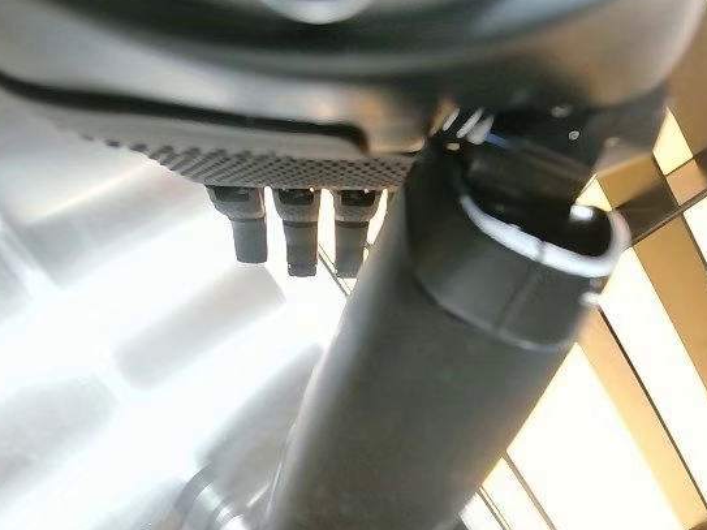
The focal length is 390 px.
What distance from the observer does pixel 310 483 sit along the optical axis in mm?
72

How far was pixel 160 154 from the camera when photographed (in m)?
0.070

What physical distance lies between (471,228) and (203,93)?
0.123 ft

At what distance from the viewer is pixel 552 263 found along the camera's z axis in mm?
50

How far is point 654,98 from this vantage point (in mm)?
52

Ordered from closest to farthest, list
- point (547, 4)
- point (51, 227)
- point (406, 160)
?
1. point (547, 4)
2. point (406, 160)
3. point (51, 227)

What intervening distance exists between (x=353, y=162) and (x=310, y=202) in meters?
0.054

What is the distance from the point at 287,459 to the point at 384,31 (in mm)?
75

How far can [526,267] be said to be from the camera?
0.165 ft

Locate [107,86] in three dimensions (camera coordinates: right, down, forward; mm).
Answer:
(-30, -21, 50)

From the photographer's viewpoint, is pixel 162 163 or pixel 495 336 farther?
pixel 162 163

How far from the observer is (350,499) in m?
0.069

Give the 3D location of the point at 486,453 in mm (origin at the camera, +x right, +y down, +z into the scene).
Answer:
(22, 31, 62)

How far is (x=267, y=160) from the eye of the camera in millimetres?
72

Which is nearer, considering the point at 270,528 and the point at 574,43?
the point at 574,43

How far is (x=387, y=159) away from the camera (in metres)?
0.068

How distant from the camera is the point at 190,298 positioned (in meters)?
0.384

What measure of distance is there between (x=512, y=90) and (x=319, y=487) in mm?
71

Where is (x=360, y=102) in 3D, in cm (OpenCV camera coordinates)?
(0.1, -2.0, 5.2)

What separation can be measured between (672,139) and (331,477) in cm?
90.5

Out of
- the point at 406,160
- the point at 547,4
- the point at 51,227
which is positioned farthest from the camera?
the point at 51,227

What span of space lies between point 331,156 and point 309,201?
5.3 cm
